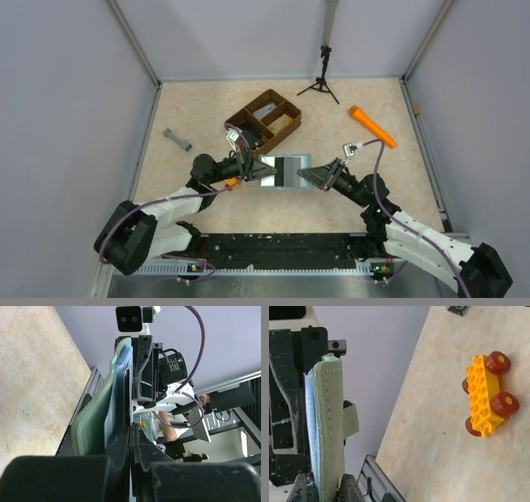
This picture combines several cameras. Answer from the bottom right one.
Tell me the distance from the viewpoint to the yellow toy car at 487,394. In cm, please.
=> 42 cm
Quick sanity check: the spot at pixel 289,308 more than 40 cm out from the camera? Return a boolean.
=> False
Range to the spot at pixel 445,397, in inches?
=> 22 in
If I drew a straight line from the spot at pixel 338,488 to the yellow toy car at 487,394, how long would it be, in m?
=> 0.33 m
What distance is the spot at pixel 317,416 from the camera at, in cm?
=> 10 cm
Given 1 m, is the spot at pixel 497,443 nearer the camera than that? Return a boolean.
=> True
